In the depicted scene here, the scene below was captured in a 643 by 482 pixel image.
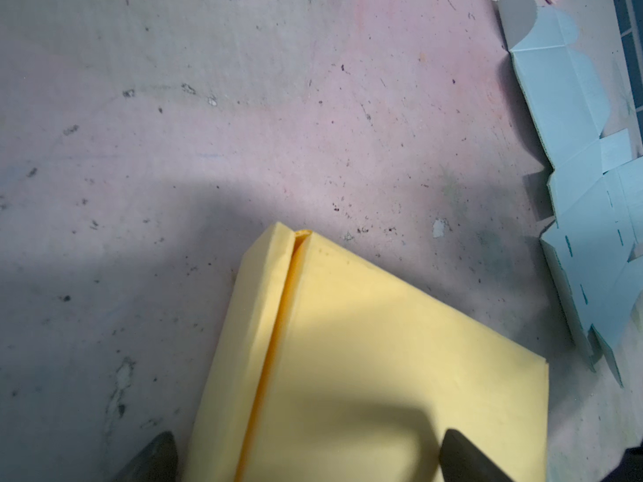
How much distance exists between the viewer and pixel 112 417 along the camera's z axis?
0.084 m

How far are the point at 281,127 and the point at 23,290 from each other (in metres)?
0.108

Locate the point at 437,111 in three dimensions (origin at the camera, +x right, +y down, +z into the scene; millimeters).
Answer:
(76, -79, 211)

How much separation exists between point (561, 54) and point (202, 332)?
1.428 ft

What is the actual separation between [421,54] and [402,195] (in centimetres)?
9.8

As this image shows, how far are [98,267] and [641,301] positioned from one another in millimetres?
564

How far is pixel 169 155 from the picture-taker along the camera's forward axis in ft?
0.362

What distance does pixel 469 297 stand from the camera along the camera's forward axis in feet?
0.640

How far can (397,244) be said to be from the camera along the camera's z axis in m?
0.167

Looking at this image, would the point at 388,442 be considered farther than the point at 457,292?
No

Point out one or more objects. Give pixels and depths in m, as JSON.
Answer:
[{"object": "bench", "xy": [77, 167], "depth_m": 0.094}, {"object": "yellow paper box", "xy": [352, 351], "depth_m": 0.085}]

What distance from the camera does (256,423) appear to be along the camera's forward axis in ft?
0.228

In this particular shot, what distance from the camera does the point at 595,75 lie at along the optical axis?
1.245ft

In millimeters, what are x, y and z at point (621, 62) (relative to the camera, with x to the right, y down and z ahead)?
(447, -246, 502)

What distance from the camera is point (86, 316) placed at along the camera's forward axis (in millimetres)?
86

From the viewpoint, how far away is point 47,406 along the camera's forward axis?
7.7cm

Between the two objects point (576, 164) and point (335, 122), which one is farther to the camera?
point (576, 164)

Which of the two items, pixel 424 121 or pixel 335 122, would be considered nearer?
pixel 335 122
